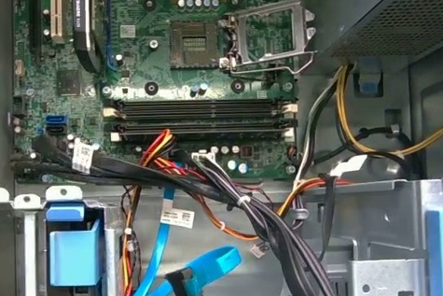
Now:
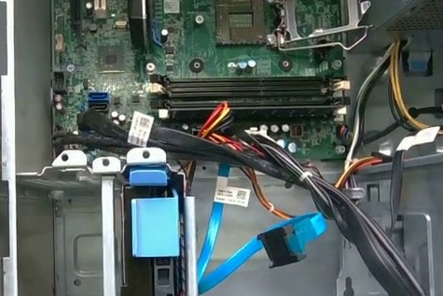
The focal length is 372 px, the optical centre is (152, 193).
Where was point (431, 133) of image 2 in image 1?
[359, 161]
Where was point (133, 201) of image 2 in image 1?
[52, 234]
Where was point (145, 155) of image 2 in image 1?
[63, 192]
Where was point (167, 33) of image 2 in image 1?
[122, 57]
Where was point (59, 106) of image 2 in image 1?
[17, 130]
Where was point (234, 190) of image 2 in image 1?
[179, 211]
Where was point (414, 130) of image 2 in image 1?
[358, 153]
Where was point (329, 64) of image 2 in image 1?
[281, 87]
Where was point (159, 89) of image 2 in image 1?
[112, 113]
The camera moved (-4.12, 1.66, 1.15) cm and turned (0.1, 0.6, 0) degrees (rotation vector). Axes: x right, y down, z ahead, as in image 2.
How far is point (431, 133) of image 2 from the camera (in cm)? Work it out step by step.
Same point in image 1: (359, 161)
Lens distortion: small
With the camera's turn undone = (359, 161) rotated by (-0.1, -0.6, 0) degrees = (354, 162)
Parallax in x = 354 - 431 = -77 px
Pixels from centre = 354 - 152 = 202 px
Depth = (focal length · move right - pixels from centre · move ahead) / parallax = (372 · (-4.12) - 202 · 1.15) / (-77) = (-1532.64 - 232.3) / (-77) = -1764.94 / (-77) = 22.9 cm
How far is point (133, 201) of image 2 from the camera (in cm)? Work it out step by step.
Same point in image 1: (52, 234)
Lens distortion: small
With the camera's turn undone = (52, 234) rotated by (-0.1, -0.6, 0) degrees = (48, 235)
Parallax in x = 48 - 133 = -85 px
Pixels from centre = 48 - 152 = -104 px
Depth = (focal length · move right - pixels from centre · move ahead) / parallax = (372 · (-4.12) - (-104) · 1.15) / (-85) = (-1532.64 - (-119.6)) / (-85) = -1413.04 / (-85) = 16.6 cm
